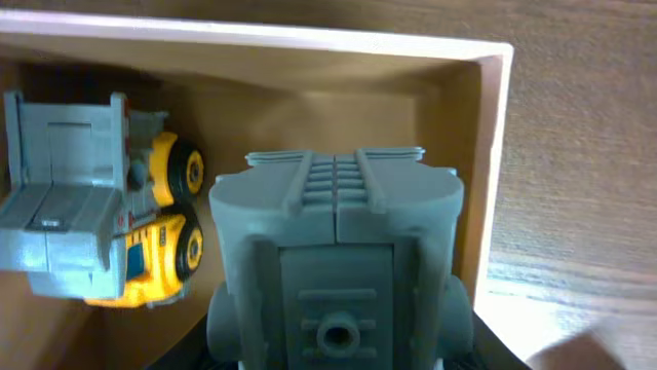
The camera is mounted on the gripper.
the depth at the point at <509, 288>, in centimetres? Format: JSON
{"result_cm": 20.6}
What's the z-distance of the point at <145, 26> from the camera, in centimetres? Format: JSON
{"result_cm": 9.2}
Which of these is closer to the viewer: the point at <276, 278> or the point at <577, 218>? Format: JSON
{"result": "point at <276, 278>"}
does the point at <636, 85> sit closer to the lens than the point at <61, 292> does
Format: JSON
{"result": false}
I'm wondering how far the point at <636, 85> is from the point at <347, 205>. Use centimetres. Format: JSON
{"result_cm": 22.7}
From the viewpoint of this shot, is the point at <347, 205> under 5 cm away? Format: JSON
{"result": false}
